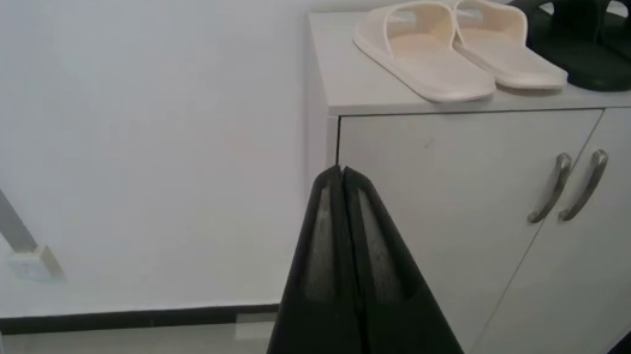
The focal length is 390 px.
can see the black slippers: Y
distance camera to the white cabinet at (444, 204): 33.7 centimeters
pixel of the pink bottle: pink bottle not visible
